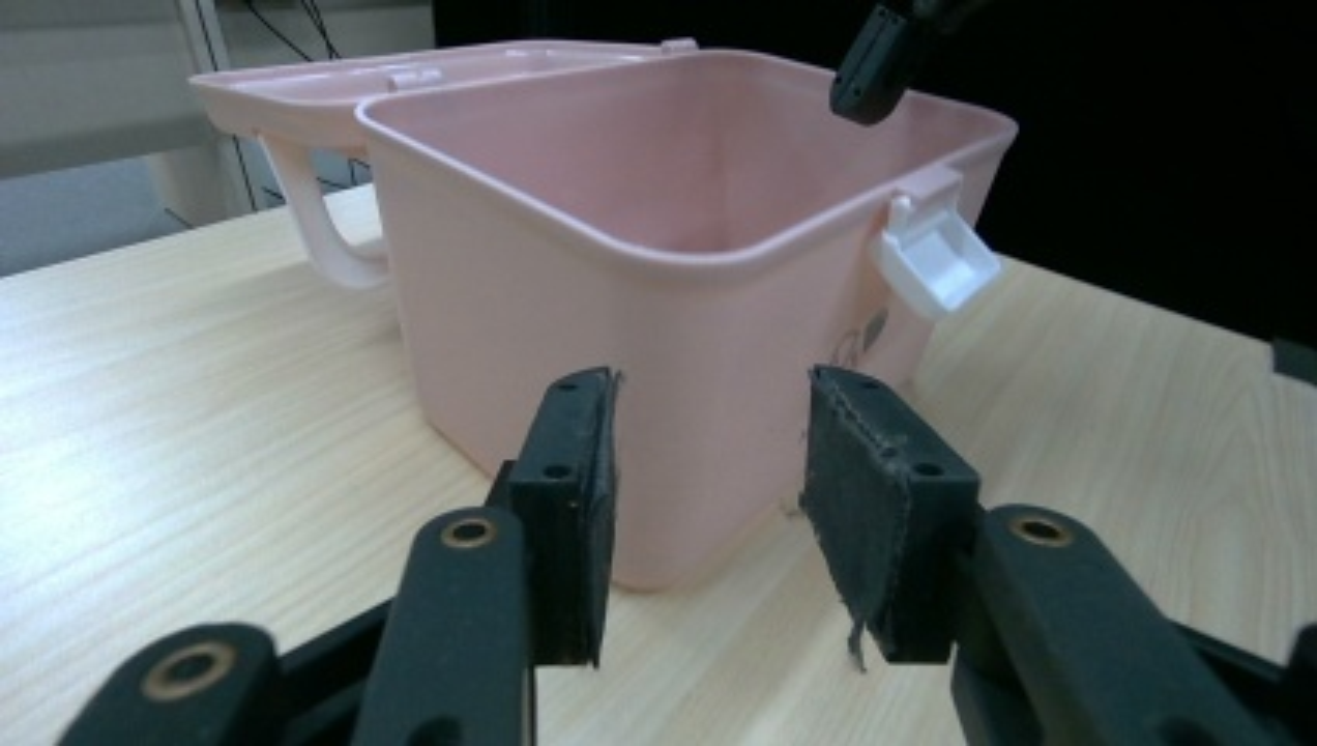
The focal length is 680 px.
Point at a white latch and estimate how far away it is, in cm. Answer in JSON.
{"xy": [939, 265], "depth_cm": 20.9}
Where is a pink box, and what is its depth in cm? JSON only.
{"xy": [638, 209], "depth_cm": 35.2}
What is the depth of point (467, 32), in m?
1.342
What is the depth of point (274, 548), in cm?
23.0
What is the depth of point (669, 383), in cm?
17.2
